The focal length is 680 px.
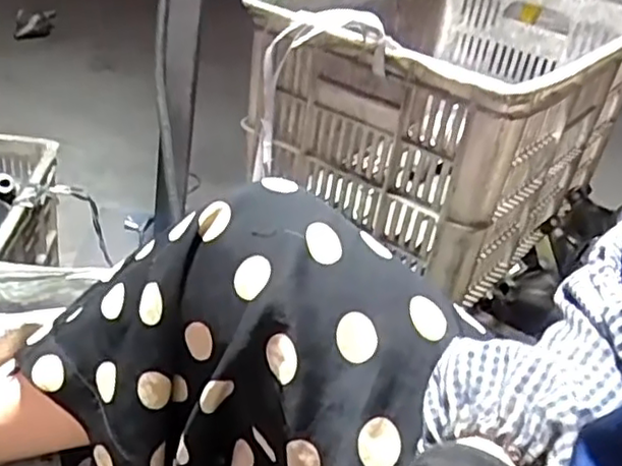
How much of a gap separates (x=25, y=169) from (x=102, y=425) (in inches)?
27.51

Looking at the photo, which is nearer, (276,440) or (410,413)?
(410,413)

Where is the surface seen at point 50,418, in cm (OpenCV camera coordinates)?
(-19.2, 13.7, 50.1)

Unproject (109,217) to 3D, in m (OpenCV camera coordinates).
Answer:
(-0.400, -0.031, 1.342)

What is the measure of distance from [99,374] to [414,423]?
221 mm

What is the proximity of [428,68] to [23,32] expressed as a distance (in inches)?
79.51

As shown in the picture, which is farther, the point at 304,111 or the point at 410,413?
the point at 304,111

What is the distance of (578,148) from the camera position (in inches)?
32.99

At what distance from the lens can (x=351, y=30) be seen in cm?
61.8

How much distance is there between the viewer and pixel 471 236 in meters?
0.668

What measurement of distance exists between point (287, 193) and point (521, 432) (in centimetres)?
20.4

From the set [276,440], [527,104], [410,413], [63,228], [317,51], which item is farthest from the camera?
[63,228]

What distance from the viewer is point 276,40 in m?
0.689

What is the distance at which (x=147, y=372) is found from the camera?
43.1 cm

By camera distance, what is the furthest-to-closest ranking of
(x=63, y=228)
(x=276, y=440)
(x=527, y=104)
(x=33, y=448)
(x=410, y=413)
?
(x=63, y=228) → (x=527, y=104) → (x=33, y=448) → (x=276, y=440) → (x=410, y=413)

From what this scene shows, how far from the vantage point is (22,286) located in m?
0.667

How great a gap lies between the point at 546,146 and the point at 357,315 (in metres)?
0.419

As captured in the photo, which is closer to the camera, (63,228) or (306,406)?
(306,406)

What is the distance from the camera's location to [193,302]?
41.2cm

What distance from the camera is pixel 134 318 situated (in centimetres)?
44.4

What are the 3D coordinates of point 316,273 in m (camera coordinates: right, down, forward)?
(0.003, 0.023, 0.393)

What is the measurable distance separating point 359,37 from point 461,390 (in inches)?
15.79

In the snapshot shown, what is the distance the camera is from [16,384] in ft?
1.630
